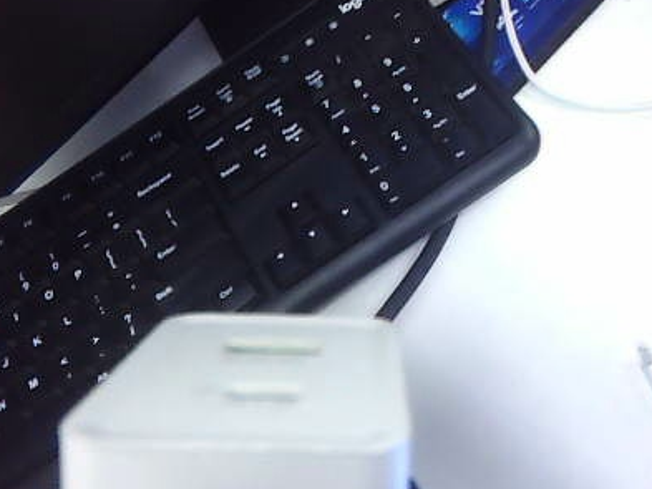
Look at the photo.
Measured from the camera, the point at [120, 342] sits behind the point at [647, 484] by 53 mm.
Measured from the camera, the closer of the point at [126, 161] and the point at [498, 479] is the point at [498, 479].
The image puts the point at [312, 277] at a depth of 364 mm.
